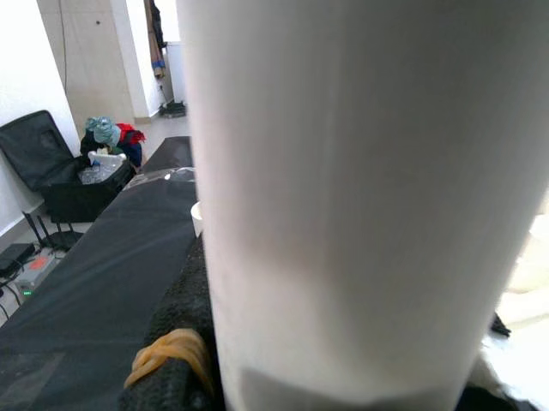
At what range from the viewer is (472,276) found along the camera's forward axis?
5.7cm

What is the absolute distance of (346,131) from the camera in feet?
0.159

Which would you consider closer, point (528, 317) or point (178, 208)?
point (528, 317)

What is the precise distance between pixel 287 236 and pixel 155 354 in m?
0.035

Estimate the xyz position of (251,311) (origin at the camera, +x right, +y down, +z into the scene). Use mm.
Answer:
(-4, 20, 61)

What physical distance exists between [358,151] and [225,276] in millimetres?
33

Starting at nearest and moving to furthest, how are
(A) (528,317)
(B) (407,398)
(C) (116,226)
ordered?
(B) (407,398), (A) (528,317), (C) (116,226)

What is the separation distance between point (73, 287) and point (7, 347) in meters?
0.072

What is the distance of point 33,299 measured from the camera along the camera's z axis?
337mm

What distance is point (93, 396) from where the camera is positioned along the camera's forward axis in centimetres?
24.7

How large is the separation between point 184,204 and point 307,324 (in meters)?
0.454

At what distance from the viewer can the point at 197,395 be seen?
0.063 m

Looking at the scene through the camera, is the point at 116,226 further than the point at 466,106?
Yes

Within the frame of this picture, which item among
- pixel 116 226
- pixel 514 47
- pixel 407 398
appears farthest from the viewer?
pixel 116 226

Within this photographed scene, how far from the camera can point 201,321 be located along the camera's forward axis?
0.229 feet

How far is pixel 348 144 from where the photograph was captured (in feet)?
0.161

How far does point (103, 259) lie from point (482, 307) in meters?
0.403

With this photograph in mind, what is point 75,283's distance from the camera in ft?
1.158

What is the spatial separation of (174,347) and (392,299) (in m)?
0.041

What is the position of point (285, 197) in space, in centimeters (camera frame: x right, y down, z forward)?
(0.1, -0.1, 5.2)

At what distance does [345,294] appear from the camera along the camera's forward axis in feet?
0.183

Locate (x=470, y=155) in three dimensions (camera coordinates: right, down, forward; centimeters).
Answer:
(2.8, -0.7, 4.9)

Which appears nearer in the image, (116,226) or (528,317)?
(528,317)
